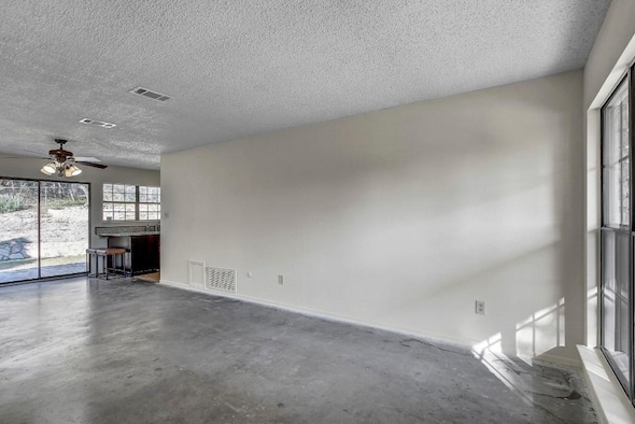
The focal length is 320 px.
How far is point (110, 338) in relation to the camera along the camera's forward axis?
350 centimetres

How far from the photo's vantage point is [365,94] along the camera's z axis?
331cm

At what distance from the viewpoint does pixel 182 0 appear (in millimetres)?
1819

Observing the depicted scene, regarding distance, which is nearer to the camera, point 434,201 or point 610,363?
point 610,363

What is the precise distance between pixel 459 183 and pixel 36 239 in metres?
8.08

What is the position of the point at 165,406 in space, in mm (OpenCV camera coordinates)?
(-1089, 1389, 2248)

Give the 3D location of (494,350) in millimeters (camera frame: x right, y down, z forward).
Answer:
(1740, 1358, 3113)

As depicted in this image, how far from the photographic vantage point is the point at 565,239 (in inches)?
112

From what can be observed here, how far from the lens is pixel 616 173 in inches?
92.6

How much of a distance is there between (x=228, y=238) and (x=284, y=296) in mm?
1464

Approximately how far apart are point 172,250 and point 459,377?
17.9ft

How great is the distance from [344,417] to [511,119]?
298cm

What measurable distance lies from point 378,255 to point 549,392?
1.93 meters

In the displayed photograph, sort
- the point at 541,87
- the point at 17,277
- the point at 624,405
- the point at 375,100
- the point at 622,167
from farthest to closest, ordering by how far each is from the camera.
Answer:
the point at 17,277, the point at 375,100, the point at 541,87, the point at 622,167, the point at 624,405

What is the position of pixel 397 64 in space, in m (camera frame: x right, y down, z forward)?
(0.67, -1.24, 2.65)

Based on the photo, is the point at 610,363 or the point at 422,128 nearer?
the point at 610,363

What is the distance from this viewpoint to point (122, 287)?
600cm

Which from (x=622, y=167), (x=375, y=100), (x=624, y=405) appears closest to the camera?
(x=624, y=405)

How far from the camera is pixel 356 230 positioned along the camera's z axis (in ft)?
13.0

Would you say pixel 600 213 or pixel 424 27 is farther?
pixel 600 213

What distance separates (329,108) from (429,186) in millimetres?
1466

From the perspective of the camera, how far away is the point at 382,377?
2657 mm

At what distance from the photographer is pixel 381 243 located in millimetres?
3793
